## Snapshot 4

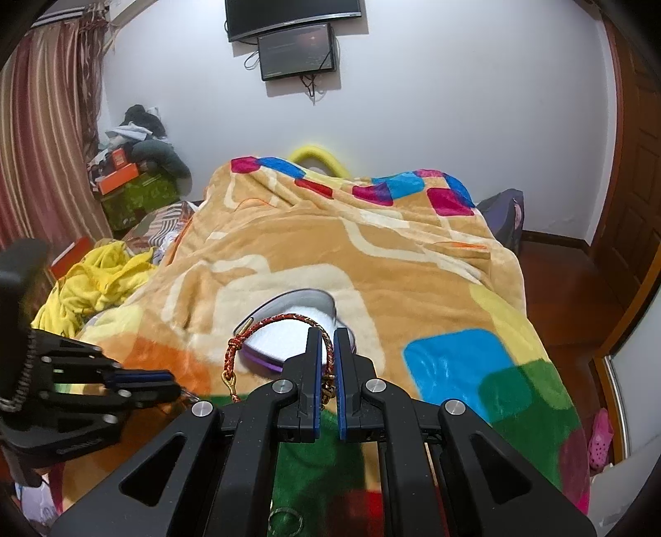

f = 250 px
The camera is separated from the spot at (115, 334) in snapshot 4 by 20.0 cm.
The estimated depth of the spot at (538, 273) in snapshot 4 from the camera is 105.7 cm.
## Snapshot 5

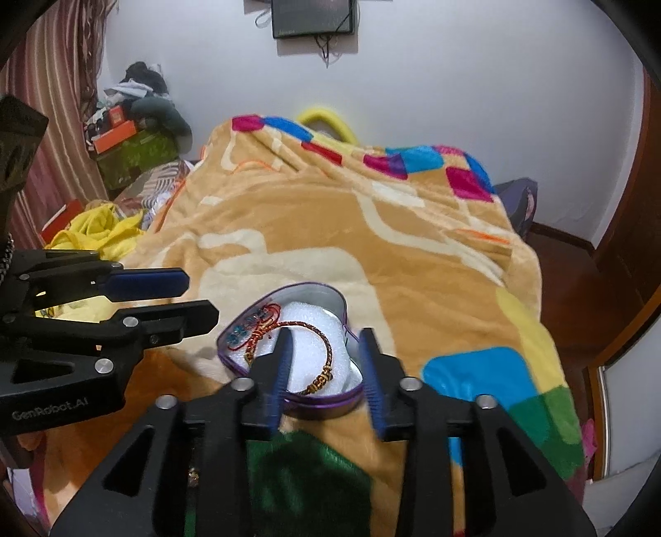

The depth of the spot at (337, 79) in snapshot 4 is 102.8 cm.
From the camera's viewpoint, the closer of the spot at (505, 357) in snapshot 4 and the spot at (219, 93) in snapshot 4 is the spot at (505, 357) in snapshot 4.
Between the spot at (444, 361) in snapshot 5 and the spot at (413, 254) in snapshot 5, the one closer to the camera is the spot at (444, 361) in snapshot 5.
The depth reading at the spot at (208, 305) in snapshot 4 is 28.0 cm.
